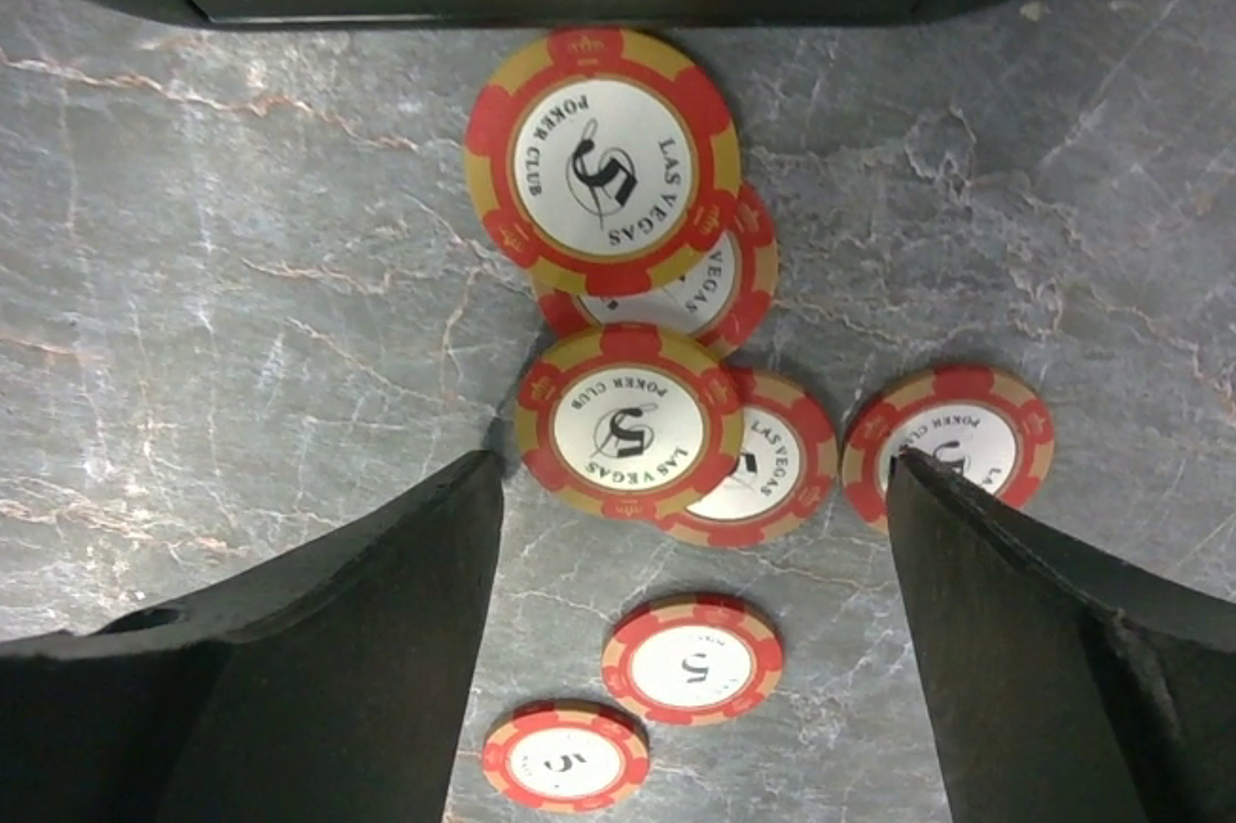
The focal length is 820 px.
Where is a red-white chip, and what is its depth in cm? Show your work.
Position in the image: (964, 415)
Edges: (842, 461), (1051, 424)
Size in the image = √((1051 - 842)² + (461 - 424)²) = 212 px
True size ≈ 3.9 cm
Depth = focal length · true size / size in the image = 820 · 3.9 / 212 = 15.1 cm
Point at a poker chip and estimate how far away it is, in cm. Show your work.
Position in the image: (602, 140)
Edges: (466, 162), (739, 162)
Size in the image = 739 - 466 = 273 px
True size ≈ 4.0 cm
Depth = focal length · true size / size in the image = 820 · 4.0 / 273 = 12.0 cm
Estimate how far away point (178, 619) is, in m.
0.074
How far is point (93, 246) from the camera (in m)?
0.128
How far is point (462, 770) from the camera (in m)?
0.200
